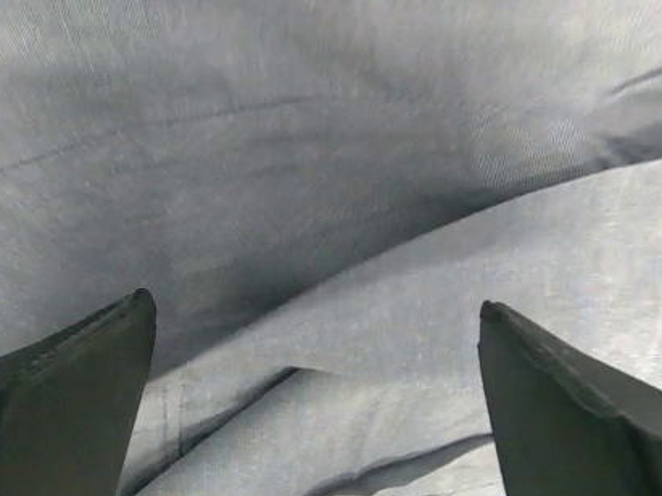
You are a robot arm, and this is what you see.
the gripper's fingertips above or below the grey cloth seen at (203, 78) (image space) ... below
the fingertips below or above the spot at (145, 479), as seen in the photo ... above
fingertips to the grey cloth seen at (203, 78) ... 60 mm
